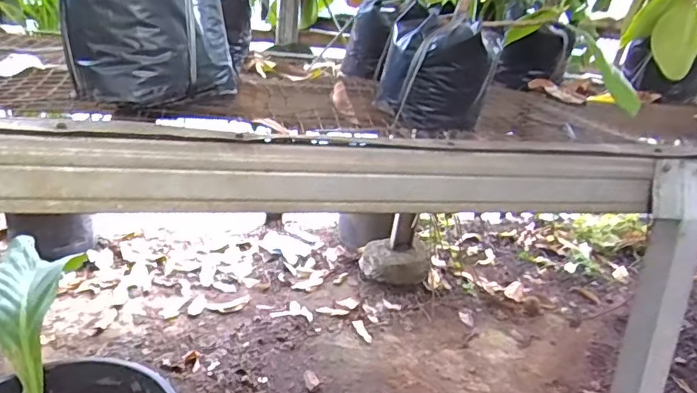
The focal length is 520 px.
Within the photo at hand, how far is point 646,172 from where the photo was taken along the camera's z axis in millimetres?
686

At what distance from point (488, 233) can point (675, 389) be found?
0.92 meters

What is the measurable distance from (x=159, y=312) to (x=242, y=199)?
40.54 inches

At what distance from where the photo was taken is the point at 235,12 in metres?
0.89

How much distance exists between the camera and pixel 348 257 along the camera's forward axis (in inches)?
73.00

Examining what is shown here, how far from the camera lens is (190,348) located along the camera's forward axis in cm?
130.4

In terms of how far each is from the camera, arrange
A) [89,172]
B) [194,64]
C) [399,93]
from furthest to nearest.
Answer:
1. [399,93]
2. [194,64]
3. [89,172]

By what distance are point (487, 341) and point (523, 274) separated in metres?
0.52

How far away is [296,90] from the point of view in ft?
2.96

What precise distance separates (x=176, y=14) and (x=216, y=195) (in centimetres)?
20.7

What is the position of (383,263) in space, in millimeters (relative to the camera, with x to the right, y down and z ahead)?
(115, 219, 1704)

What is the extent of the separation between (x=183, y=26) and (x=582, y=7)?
1.71 metres

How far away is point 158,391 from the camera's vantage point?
0.84 metres

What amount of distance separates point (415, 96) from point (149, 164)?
1.229ft

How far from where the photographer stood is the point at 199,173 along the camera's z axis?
20.79 inches

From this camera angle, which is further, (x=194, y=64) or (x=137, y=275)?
(x=137, y=275)

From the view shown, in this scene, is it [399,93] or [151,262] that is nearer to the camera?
[399,93]

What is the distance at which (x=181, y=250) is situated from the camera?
1.78m

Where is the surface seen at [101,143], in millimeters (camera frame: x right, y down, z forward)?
(-237, -51, 497)

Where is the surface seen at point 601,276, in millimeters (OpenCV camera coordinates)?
(947, 299, 1979)

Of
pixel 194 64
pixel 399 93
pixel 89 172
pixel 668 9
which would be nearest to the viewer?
pixel 89 172

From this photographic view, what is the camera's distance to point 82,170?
0.50m

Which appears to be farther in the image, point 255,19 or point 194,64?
point 255,19
